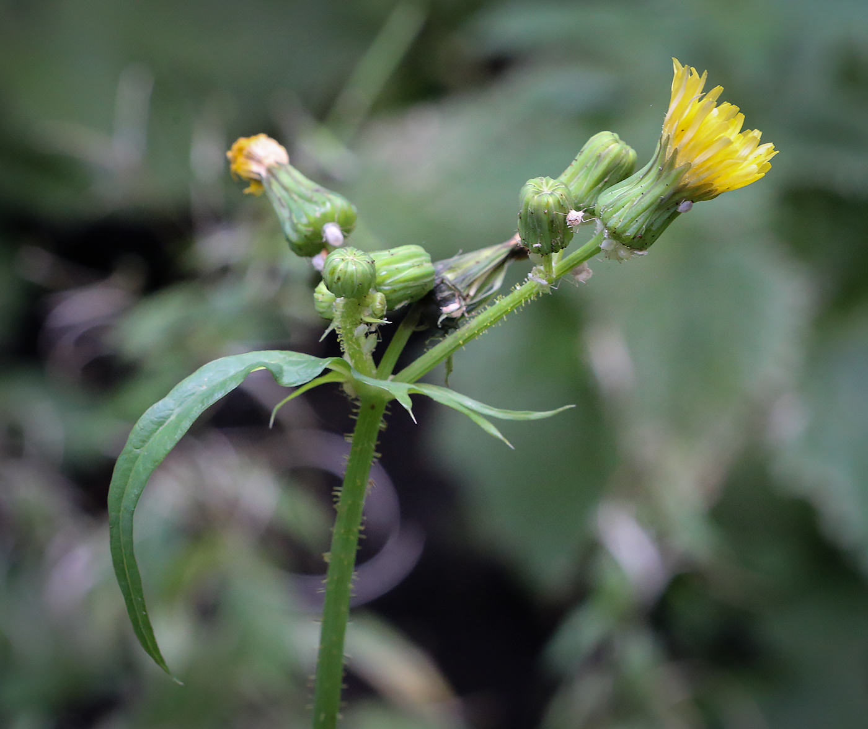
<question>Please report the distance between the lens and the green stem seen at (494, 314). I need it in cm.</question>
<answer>Around 9.5 cm</answer>
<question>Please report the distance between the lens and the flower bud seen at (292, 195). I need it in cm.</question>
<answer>Around 11.0 cm</answer>
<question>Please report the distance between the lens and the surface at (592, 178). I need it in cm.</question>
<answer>Around 10.1 cm</answer>
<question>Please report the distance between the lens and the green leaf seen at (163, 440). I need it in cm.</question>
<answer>Around 8.8 cm</answer>
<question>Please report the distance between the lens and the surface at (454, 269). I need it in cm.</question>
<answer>Around 10.3 cm</answer>
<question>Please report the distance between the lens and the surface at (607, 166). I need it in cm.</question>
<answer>Around 10.1 cm</answer>
